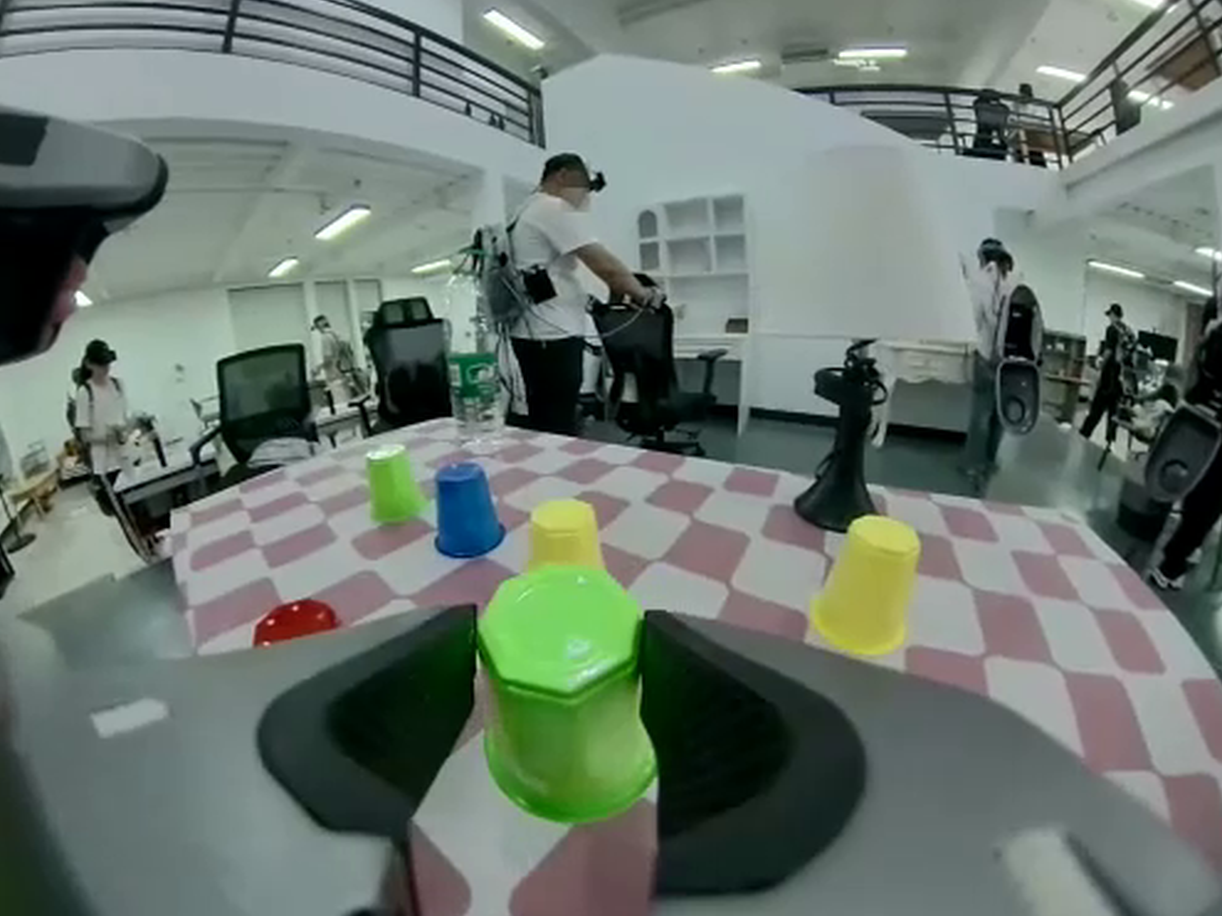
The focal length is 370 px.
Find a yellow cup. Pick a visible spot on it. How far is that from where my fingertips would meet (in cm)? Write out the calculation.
Where the fingertips would meet: pixel (538, 606), depth ≈ 10.7 cm
Yellow cup: pixel (564, 537), depth ≈ 23.1 cm
Forward = object depth - fingertip depth = 23.1 - 10.7 = 12.4 cm
Right of the fingertips ≈ 0.9 cm
Down from the fingertips ≈ 1.4 cm
Straight-line distance = sqrt(forward^2 + right^2 + down^2) = sqrt(12.4^2 + 0.9^2 + 1.4^2) = 12.5 cm
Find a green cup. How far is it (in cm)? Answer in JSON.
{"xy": [571, 751], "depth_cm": 7.2}
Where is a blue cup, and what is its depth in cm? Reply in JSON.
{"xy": [465, 514], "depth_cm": 32.3}
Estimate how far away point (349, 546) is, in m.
0.355
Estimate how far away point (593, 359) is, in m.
3.033
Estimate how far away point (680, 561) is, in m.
0.304
